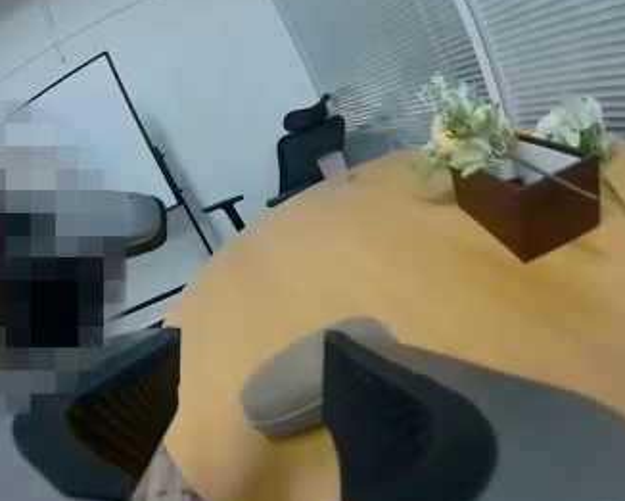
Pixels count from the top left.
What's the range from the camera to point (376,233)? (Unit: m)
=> It's about 0.545 metres away.
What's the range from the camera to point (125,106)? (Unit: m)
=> It's about 1.084 metres away.
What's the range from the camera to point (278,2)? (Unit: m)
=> It's about 1.256 metres away.
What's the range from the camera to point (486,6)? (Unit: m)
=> It's about 0.531 metres away.
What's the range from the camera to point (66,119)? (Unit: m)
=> It's about 1.013 metres away.
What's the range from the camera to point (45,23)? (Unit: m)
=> It's about 0.979 metres away.
